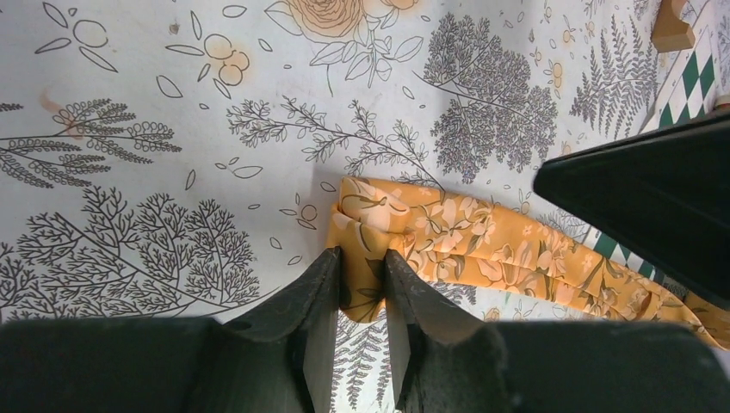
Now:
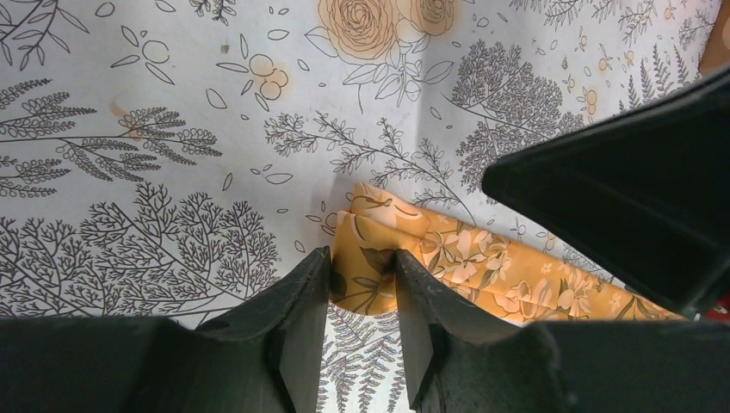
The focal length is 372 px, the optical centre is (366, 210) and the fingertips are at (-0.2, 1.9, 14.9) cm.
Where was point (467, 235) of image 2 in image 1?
[451, 203]
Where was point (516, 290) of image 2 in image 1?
[499, 253]
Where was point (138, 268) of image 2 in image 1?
[94, 283]
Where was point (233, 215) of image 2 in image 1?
[200, 216]
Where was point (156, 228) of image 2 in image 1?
[112, 237]
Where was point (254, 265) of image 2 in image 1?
[228, 267]
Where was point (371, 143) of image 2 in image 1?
[343, 127]
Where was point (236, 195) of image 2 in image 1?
[201, 194]
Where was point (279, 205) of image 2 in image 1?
[250, 201]
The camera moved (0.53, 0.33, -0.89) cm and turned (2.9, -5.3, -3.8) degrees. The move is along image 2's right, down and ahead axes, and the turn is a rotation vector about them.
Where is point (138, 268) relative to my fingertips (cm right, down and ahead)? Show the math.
Match in image 1: (94, 283)
Lens distortion: small
Corrected for the turn = (94, 283) rotated by (-2.9, 5.3, 3.8) degrees = (137, 281)
Shift in y = 281 - 268 = 13 px
Pixels from centre = 281 - 210 = 71 px
Depth = (focal length · move down - pixels from centre · move ahead) / shift = (372 · 0.33 - 71 · (-0.89)) / 13 = (122.76 - (-63.19)) / 13 = 185.95 / 13 = 14.3 cm
Right of the camera = (x - centre x) · depth / focal length = (138 - 366) · 14.3 / 372 = -8.8 cm
Down from the camera = (y - centre y) · depth / focal length = (268 - 210) · 14.3 / 372 = 2.2 cm
Offset = (right, down, depth) - fingertips = (-8.8, 2.2, 14.3) - (-0.2, 1.9, 14.9) = (-8.6, 0.3, -0.6) cm
Would the fingertips close on that exact spot? no
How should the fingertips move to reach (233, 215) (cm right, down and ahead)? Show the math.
Match in image 1: (200, 216)
Lens distortion: small, but there's too little parallax to triangulate reliably
Estimated depth ≈ 15.0 cm
Right of the camera = (x - centre x) · depth / focal length = (233 - 366) · 15.0 / 372 = -5.4 cm
Down from the camera = (y - centre y) · depth / focal length = (215 - 210) · 15.0 / 372 = 0.2 cm
Offset = (right, down, depth) - fingertips = (-5.4, 0.2, 15.0) - (-0.2, 1.9, 14.9) = (-5.2, -1.7, 0.1) cm
Would the fingertips close on that exact spot? no
